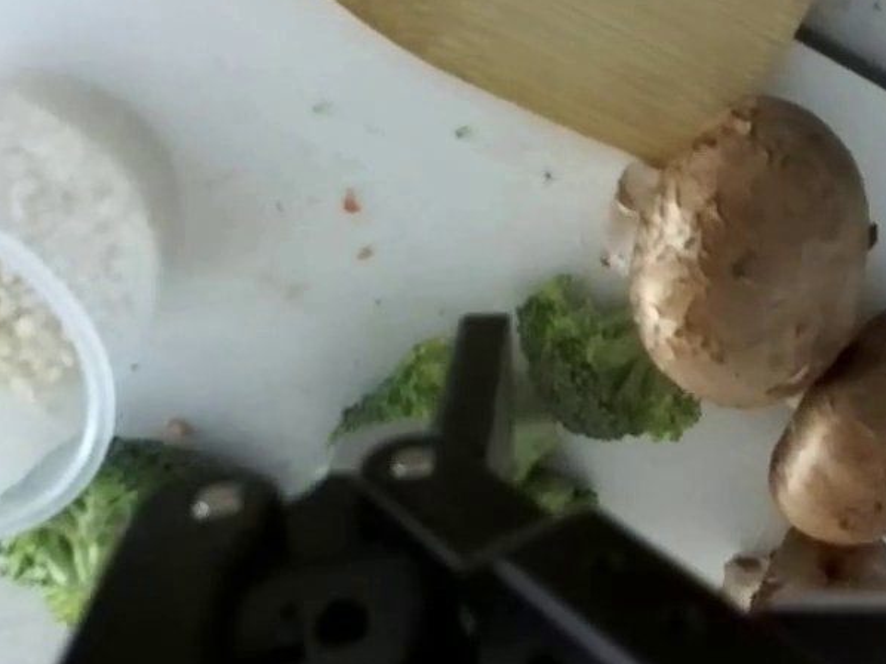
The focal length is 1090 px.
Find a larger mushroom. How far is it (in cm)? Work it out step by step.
Location: (756, 211)
Opposite edges: (738, 407), (761, 98)
Size in the image = √((761 - 738)² + (407 - 98)²) = 310 px
Physical size ≈ 5.7 cm
Depth = focal length · physical size / size in the image = 1090 · 5.7 / 310 = 20.0 cm
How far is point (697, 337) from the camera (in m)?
0.19
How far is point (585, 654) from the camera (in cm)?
8.3
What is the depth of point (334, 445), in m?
0.24
